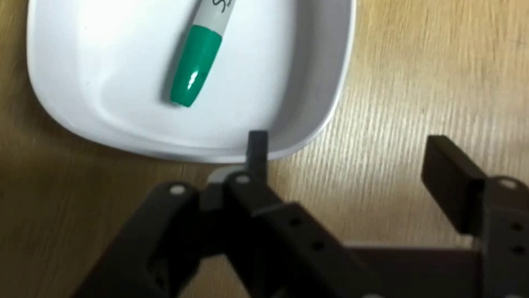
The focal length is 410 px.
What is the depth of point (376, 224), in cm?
29.4
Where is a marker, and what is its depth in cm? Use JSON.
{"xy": [214, 19], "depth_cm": 27.5}
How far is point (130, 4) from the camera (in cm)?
28.2
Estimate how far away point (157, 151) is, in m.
0.22
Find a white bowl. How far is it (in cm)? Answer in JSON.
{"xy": [122, 16], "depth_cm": 28.0}
